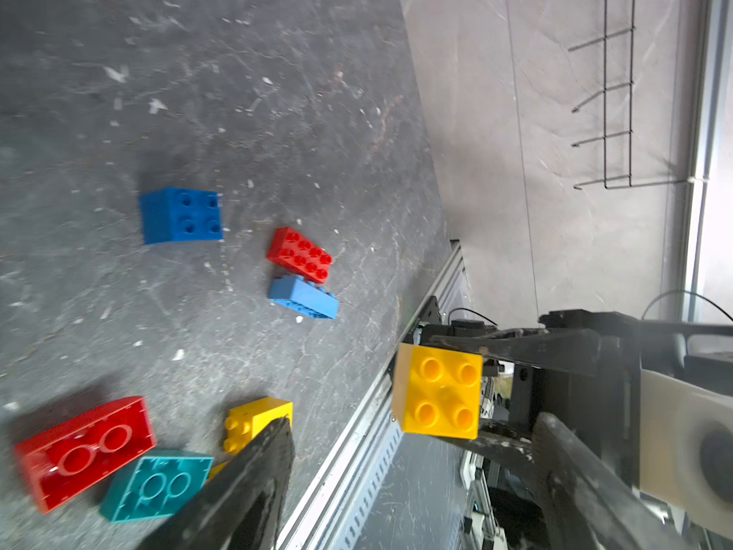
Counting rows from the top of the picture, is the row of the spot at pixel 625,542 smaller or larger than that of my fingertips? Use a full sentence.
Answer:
The row number is larger for the spot at pixel 625,542.
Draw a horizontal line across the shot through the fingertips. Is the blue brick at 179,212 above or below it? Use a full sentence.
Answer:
In the shot, the blue brick at 179,212 is above the fingertips.
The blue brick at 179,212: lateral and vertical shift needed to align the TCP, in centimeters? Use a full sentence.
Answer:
The horizontal and vertical correction to target the blue brick at 179,212 is 15.2 centimetres to the left and 2.4 centimetres up.
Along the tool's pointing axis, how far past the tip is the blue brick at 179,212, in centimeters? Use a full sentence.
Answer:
Ignoring sideways offset, the blue brick at 179,212 is ahead of the fingertips along the gripper's pointing direction by 13.1 centimetres.
